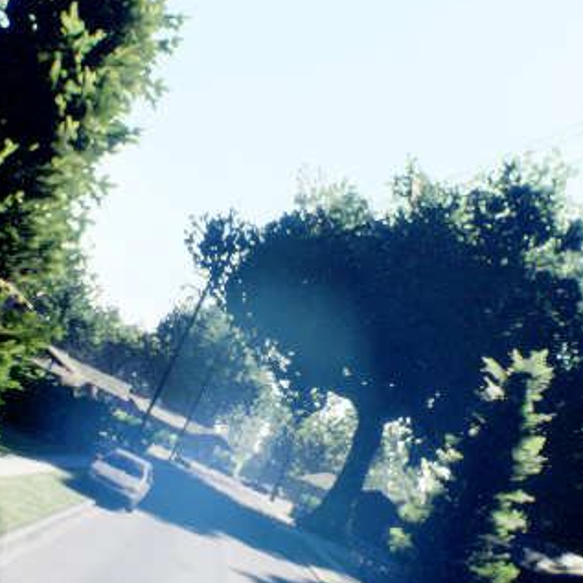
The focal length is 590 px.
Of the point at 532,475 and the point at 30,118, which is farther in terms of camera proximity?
the point at 532,475

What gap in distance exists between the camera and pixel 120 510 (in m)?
17.7

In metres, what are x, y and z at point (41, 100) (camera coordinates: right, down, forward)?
(-6.62, -4.91, 15.83)

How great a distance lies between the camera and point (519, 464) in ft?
92.0

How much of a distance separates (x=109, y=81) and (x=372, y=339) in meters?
33.0

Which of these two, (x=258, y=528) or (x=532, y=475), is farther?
(x=532, y=475)

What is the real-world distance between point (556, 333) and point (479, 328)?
68.2ft

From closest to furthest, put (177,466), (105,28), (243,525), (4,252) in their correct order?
1. (4,252)
2. (105,28)
3. (243,525)
4. (177,466)

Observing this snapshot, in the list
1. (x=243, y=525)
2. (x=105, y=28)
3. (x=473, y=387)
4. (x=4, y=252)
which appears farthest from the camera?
(x=473, y=387)

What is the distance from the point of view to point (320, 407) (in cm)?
5377

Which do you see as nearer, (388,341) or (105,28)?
(105,28)

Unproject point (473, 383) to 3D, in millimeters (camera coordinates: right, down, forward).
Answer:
(14212, 7610, 47772)

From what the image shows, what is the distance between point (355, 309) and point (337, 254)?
5023mm

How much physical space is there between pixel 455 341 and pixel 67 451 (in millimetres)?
31022

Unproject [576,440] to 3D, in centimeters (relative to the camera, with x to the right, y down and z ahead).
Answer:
(2487, 1350, 5333)

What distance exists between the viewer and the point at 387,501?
61506 millimetres

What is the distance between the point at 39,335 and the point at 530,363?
2315 cm

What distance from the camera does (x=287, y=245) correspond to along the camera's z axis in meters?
50.0

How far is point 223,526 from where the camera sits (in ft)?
84.7

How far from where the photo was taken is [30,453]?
20839mm

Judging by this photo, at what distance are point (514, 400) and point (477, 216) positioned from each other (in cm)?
3496

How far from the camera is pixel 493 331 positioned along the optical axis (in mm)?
45743

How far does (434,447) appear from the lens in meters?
60.7
